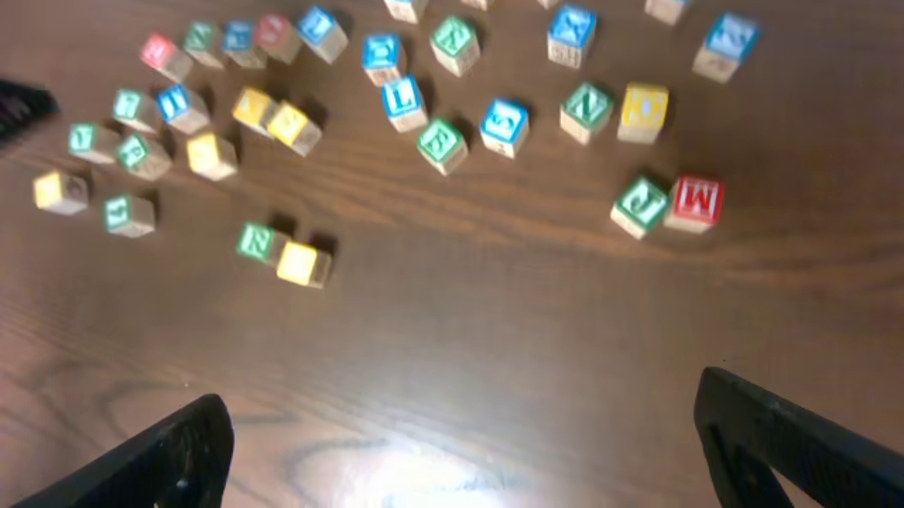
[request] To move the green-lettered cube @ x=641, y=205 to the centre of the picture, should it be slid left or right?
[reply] left
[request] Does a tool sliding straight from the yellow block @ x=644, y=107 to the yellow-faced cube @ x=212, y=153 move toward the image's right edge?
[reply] no
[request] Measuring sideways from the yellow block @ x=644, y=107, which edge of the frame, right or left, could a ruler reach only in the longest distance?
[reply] left
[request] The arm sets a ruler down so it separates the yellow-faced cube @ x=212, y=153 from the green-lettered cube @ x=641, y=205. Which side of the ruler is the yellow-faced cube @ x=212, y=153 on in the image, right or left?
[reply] left
